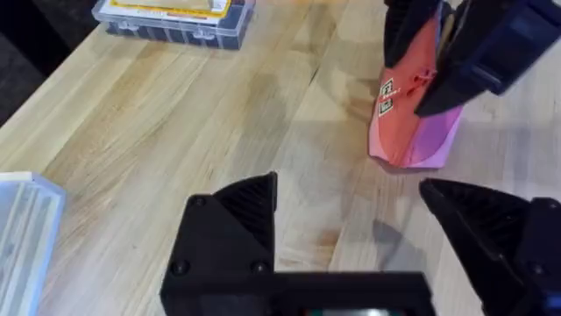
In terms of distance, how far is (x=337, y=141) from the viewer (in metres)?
0.36

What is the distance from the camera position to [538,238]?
0.467 feet

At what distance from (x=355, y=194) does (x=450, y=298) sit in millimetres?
122

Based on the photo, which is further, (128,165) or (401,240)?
(128,165)

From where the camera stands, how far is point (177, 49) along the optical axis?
0.43 m

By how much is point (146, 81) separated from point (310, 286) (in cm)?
37.7

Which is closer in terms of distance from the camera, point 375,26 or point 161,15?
point 161,15

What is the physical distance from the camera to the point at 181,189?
0.34 meters

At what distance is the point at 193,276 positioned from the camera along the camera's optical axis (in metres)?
0.12

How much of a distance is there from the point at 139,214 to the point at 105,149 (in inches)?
3.70

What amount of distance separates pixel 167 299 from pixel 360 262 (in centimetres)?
21.7

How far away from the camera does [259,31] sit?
17.29 inches

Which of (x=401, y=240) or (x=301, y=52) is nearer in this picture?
(x=401, y=240)

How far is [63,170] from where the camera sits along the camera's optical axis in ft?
1.15

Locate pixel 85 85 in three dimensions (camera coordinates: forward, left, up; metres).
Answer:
(0.406, 0.245, 0.096)

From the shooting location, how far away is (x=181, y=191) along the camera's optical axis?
1.096ft

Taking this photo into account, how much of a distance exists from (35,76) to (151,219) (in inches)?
69.30

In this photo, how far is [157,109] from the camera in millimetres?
384

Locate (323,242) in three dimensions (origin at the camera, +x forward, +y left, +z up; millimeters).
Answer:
(305, -44, -77)

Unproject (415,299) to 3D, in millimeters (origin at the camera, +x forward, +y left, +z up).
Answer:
(102, -44, -44)

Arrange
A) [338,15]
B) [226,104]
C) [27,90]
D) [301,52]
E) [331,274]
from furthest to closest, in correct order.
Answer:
[27,90] → [338,15] → [301,52] → [226,104] → [331,274]

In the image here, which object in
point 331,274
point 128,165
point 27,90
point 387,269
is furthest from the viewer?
point 27,90

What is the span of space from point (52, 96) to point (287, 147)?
303 mm
